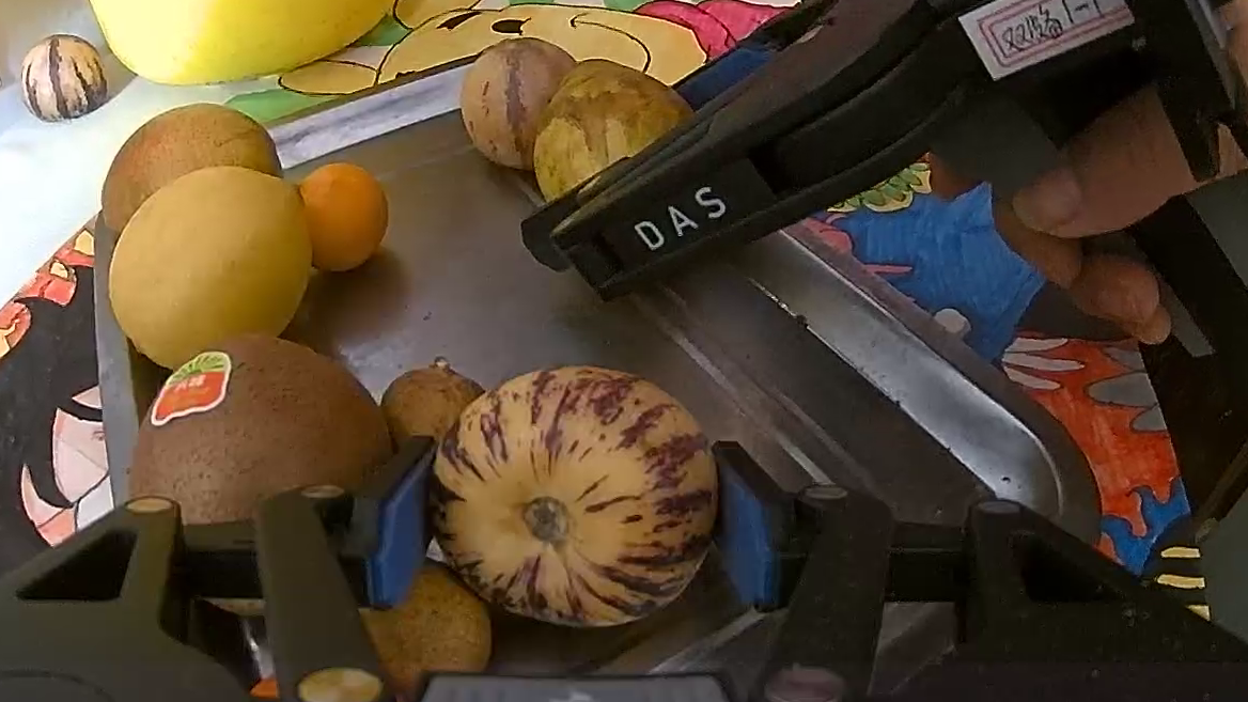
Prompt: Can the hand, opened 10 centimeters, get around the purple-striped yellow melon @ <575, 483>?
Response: Yes.

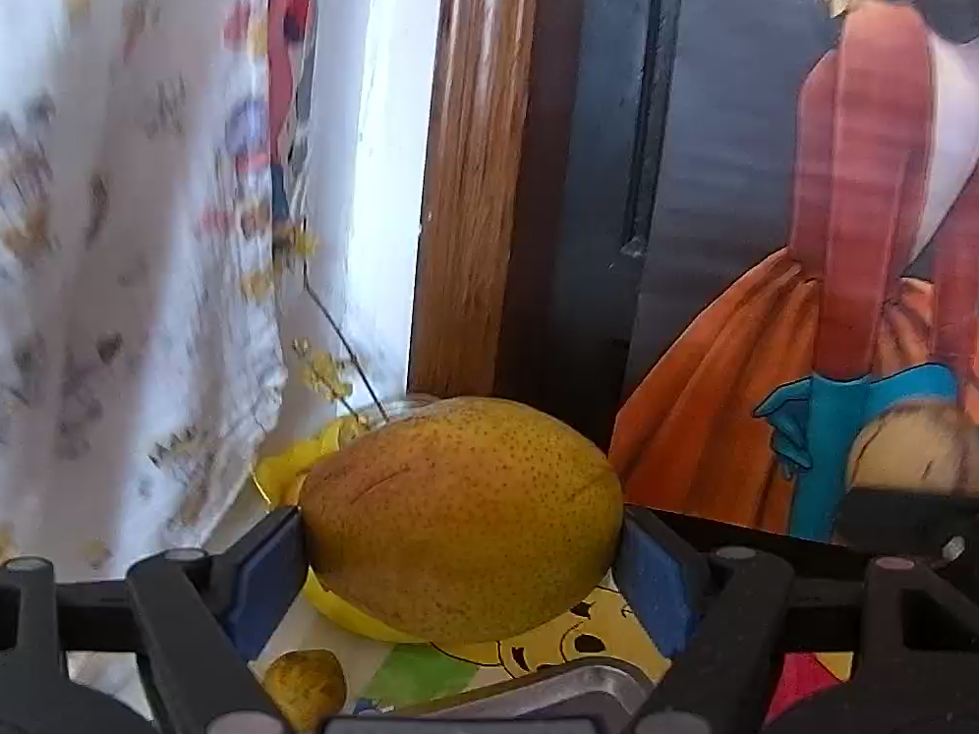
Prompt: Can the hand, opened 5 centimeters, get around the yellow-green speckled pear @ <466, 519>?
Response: No.

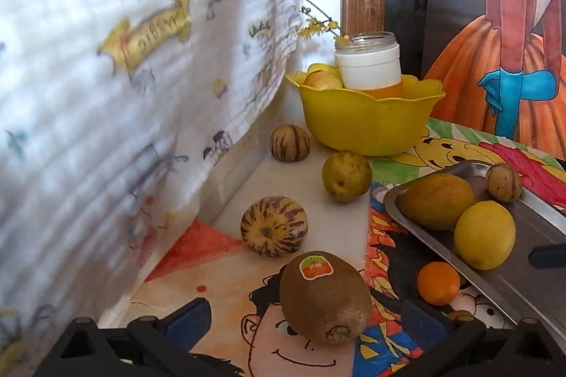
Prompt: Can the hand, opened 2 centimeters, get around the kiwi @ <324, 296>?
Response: No.

